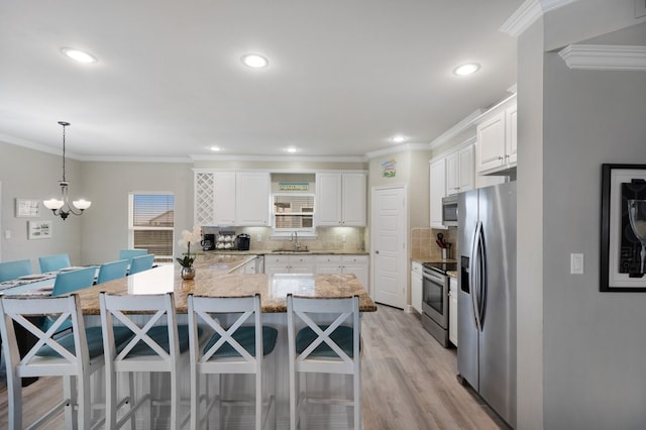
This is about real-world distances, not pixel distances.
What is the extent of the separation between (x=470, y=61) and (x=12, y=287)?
468 centimetres

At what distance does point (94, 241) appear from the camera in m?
5.66

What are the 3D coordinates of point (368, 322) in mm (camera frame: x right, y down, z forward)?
(654, 1530, 4070)

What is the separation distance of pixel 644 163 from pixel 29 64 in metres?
4.25

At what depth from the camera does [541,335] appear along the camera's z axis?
162 centimetres

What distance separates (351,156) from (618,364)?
4.54 meters

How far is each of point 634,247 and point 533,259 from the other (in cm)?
48

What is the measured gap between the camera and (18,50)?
2.08 m

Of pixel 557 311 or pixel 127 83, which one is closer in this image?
pixel 557 311

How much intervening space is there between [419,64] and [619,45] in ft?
3.71

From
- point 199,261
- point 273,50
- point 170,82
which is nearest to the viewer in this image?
point 273,50

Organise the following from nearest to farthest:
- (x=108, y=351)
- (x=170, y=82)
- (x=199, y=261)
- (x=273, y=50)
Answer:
(x=108, y=351) → (x=273, y=50) → (x=170, y=82) → (x=199, y=261)

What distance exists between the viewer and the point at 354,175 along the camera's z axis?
17.9 feet

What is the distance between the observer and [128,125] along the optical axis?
3.78 meters

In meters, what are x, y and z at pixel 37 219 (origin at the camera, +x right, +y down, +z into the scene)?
(-4.75, 0.08, 4.76)

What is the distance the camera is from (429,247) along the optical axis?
445 centimetres

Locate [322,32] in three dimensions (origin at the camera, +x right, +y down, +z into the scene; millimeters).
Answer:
(-3, -1192, 1871)

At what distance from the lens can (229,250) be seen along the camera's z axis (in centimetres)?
545

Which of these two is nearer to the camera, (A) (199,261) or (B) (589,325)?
(B) (589,325)

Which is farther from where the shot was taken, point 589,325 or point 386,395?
point 386,395

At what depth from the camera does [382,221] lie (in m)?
4.96

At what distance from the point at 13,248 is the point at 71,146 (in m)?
1.81

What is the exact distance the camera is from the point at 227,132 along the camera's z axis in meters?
4.09
